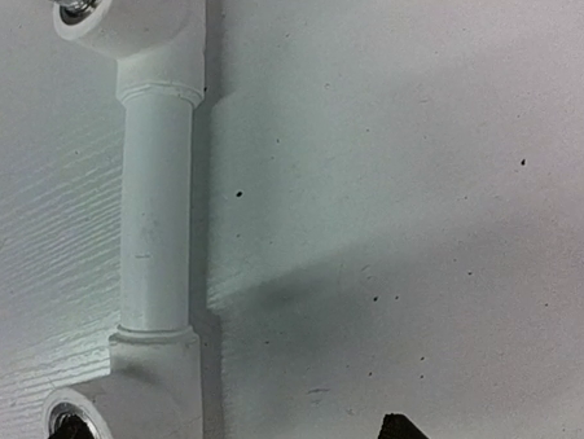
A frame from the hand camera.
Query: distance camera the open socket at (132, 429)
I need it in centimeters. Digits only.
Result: 11.8
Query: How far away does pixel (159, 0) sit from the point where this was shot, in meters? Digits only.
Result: 0.135
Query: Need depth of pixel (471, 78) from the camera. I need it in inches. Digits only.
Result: 7.0
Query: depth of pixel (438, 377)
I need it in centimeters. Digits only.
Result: 17.0
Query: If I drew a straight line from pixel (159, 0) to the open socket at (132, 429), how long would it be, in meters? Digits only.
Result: 0.140
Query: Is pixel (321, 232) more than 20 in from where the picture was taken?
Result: no
